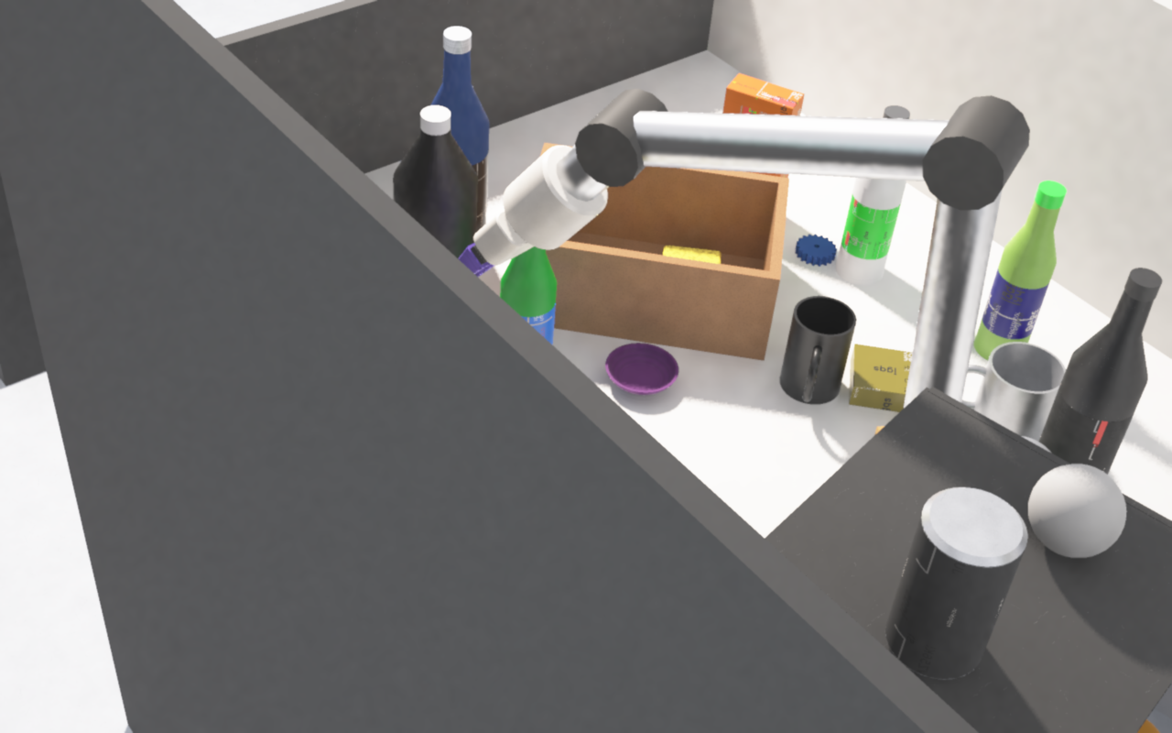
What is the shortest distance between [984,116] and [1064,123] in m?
0.73

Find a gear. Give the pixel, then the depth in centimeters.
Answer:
(816,249), 188.8 centimeters

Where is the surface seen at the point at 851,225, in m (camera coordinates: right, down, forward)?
(0.321, -0.170, 1.818)

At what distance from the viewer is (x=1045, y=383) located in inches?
65.68

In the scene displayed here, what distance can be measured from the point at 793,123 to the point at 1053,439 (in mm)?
520

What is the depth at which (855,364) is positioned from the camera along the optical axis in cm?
170.6

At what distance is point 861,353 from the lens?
172.1 centimetres

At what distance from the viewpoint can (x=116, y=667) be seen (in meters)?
2.23

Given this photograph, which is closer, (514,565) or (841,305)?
(514,565)

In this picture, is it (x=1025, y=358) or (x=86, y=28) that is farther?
(x=1025, y=358)

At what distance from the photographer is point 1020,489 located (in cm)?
113.4

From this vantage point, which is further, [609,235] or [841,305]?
[609,235]

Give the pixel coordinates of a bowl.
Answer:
(642, 368)

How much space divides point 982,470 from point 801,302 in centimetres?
54.4

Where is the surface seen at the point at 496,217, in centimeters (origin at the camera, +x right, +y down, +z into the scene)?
(-8.3, -13.8, 139.4)

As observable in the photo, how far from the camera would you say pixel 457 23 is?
191.7 cm

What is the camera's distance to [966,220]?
3.778 ft

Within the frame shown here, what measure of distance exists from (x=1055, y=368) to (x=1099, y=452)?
15.9 centimetres

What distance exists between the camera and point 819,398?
5.534ft
